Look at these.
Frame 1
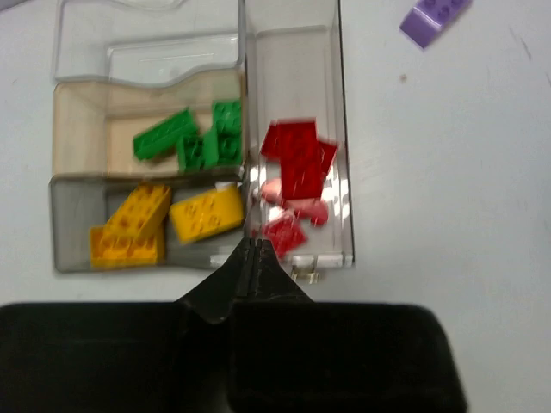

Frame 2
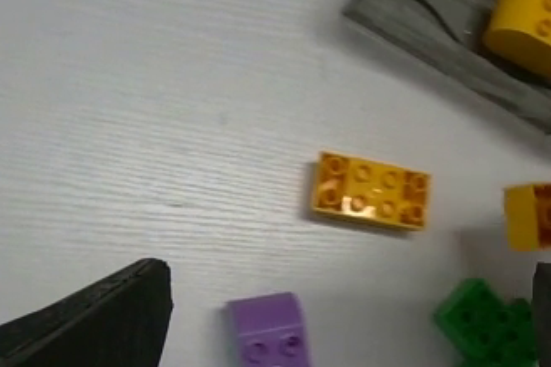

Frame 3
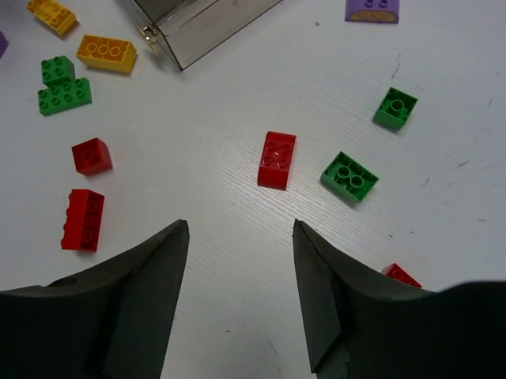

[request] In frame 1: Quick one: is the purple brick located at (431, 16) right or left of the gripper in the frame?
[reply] right
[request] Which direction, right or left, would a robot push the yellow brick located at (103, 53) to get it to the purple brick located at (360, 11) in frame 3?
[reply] right
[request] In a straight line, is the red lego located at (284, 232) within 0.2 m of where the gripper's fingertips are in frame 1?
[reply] yes
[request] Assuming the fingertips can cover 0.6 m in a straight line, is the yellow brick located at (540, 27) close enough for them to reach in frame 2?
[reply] yes
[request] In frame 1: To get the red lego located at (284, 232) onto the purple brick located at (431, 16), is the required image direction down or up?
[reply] up
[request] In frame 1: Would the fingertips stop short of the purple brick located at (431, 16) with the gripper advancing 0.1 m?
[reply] yes
